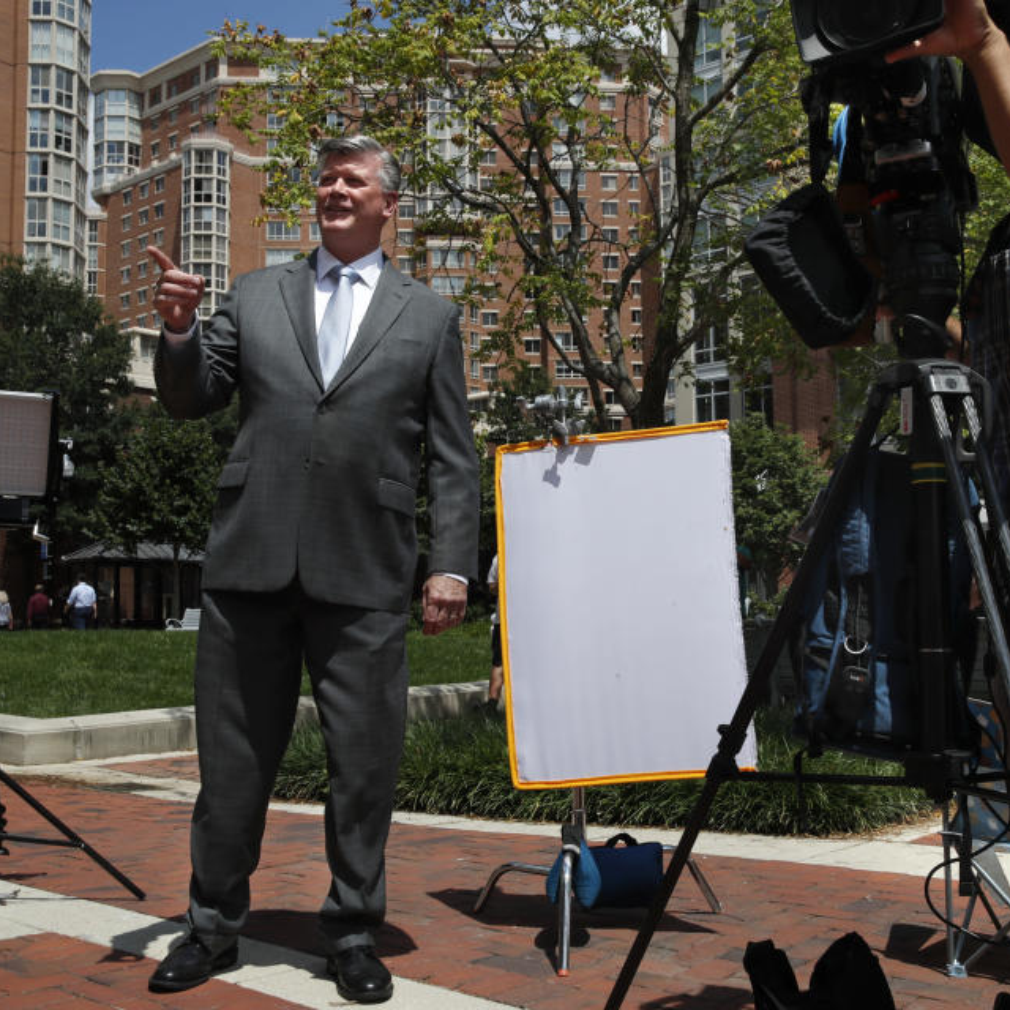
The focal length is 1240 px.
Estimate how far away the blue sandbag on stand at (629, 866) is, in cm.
409.4
